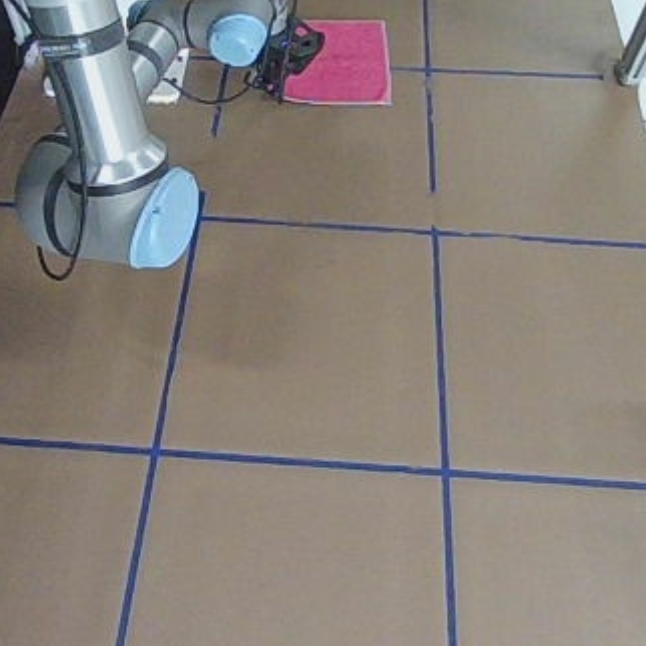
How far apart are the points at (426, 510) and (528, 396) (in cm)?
23.1
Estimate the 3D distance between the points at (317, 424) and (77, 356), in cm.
37.4
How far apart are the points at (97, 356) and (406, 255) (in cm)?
51.3
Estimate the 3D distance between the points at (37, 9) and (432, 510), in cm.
76.6
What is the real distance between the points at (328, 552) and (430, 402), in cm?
25.5
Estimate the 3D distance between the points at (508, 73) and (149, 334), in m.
0.87
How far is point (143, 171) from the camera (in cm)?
79.3
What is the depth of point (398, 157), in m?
1.34
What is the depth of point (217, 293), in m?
1.17
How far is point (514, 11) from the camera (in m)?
1.58
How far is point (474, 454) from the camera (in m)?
1.02
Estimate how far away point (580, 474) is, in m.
1.01
